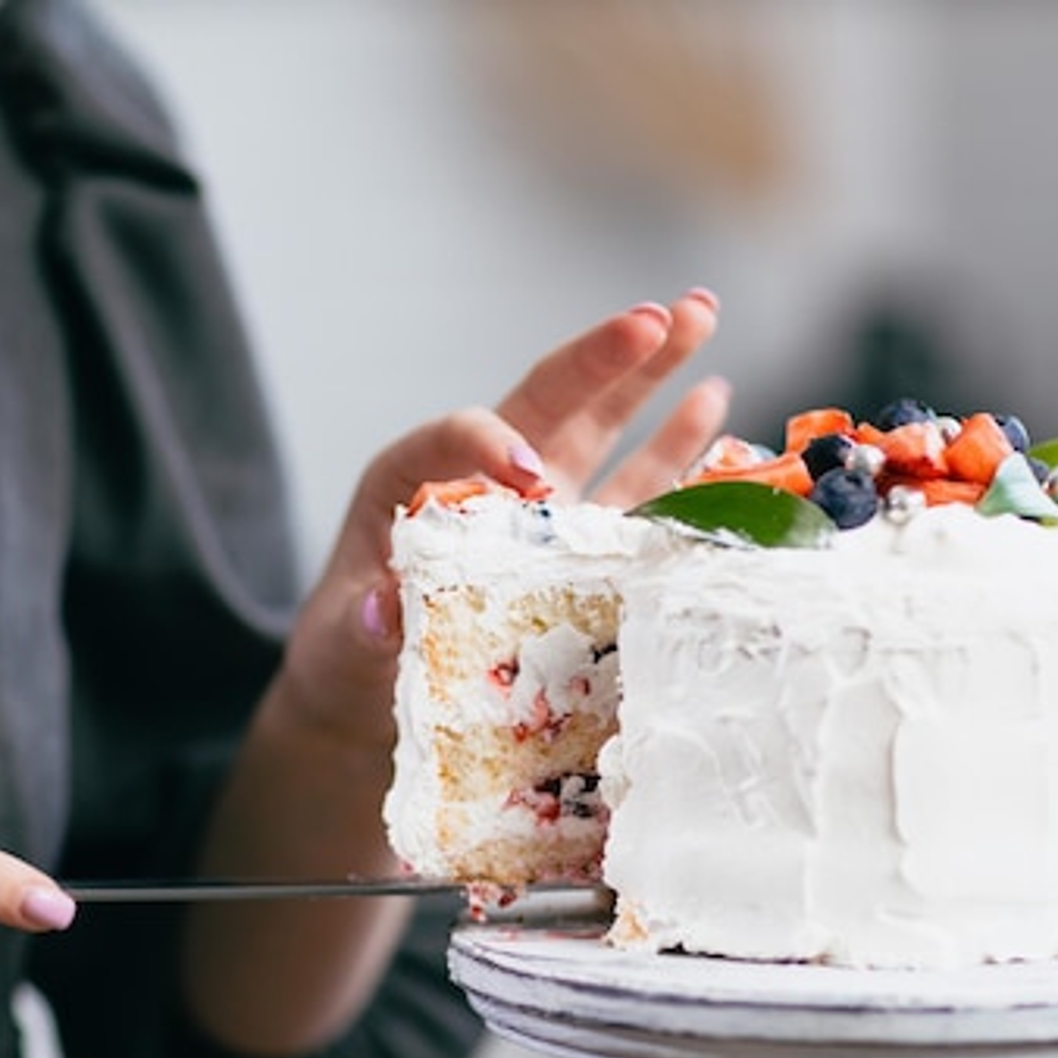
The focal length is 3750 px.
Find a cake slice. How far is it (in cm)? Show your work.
Position in the image: (505, 683)
Endpoints: (496, 884), (511, 493)
Apparent size = √((511 − 496)² + (884 − 493)²) = 391 px
Actual size ≈ 9.0 cm
Depth = focal length × actual size ÷ apparent size = 3750 × 9.0 ÷ 391 = 86.3 cm
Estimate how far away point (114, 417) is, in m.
1.038
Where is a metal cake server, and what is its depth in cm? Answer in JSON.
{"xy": [267, 893], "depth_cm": 83.6}
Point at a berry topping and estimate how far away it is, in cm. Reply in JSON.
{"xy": [893, 474], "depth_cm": 81.5}
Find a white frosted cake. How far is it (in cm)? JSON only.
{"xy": [815, 699], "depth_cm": 79.5}
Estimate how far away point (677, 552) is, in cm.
81.6
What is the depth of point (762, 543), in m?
0.799
